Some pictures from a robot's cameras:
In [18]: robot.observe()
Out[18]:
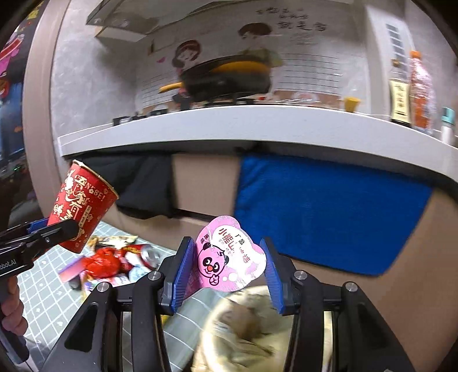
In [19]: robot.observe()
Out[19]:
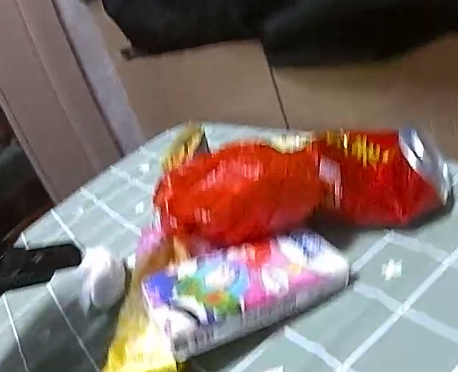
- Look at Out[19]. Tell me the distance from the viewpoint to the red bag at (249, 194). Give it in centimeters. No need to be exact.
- Estimated at 25 cm.
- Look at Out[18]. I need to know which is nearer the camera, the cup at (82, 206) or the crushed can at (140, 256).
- The cup is closest.
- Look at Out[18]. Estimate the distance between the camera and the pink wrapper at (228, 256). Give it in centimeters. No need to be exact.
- The pink wrapper at (228, 256) sits about 10 cm away.
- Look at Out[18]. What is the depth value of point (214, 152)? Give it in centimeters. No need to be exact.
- Maybe 32 cm.
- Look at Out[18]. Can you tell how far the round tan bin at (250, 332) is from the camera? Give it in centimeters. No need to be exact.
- Maybe 24 cm.
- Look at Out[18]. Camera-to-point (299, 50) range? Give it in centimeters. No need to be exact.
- Point (299, 50) sits about 59 cm away.
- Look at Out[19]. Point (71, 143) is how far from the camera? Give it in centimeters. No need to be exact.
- Approximately 89 cm.
